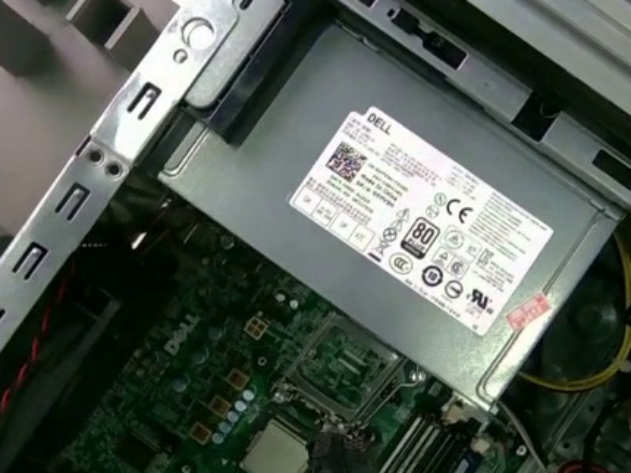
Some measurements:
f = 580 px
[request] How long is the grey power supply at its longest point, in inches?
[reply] About 4.5 in.
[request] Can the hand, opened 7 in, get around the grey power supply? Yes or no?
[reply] Yes.
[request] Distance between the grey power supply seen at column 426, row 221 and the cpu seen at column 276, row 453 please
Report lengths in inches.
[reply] About 7.6 in.
